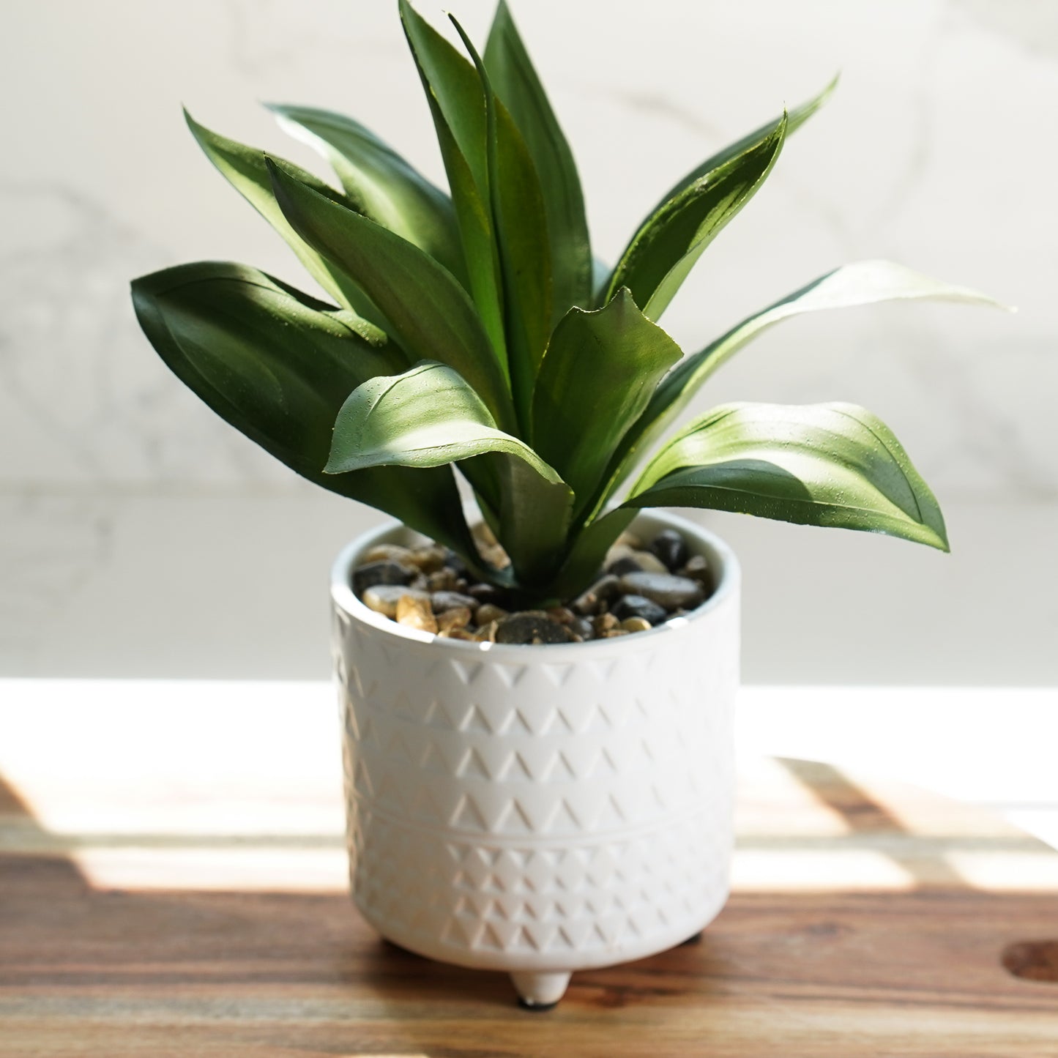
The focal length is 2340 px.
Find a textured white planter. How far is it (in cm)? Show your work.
Position in the image: (539, 783)
Edges: (348, 808), (729, 758)
Size in pixels = √((729 - 348)² + (808 - 758)²) = 384 px
Actual size ≈ 10.3 cm
Distance = focal length × actual size / size in pixels = 2340 × 10.3 / 384 = 62.8 cm
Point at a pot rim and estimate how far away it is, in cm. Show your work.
Position in the image: (541, 652)
Edges: (334, 604), (737, 585)
Size in pixels = √((737 - 334)² + (604 - 585)²) = 403 px
Actual size ≈ 11.1 cm
Distance = focal length × actual size / size in pixels = 2340 × 11.1 / 403 = 64.5 cm
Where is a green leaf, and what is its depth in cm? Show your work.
Position in the image: (516, 241)
Edges: (449, 16), (526, 425)
Size in pixels = √((526 - 449)² + (425 - 16)²) = 416 px
Actual size ≈ 11.4 cm
Distance = focal length × actual size / size in pixels = 2340 × 11.4 / 416 = 64.1 cm
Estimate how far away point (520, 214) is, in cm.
63.7
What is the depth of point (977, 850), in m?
0.72
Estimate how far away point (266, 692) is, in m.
0.87
